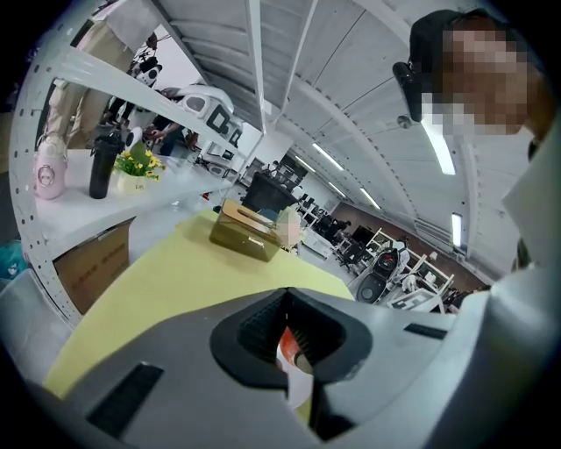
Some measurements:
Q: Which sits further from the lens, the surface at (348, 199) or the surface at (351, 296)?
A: the surface at (348, 199)
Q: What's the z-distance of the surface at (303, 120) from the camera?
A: about 3.3 m
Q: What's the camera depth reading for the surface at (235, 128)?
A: about 1.0 m
